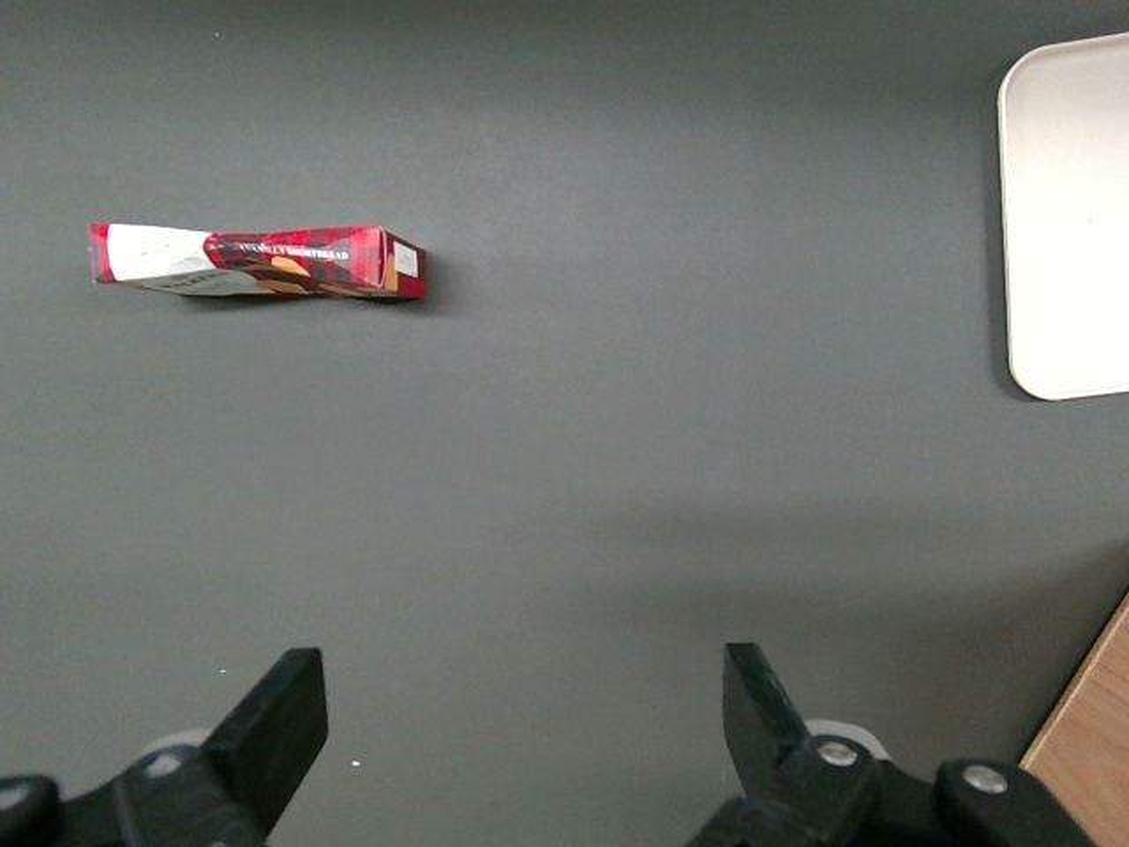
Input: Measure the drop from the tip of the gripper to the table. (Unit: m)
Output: The tips are 0.408m up.
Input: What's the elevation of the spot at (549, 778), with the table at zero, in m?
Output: Its height is 0.000m.
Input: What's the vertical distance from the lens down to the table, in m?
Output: It's 0.563m up.
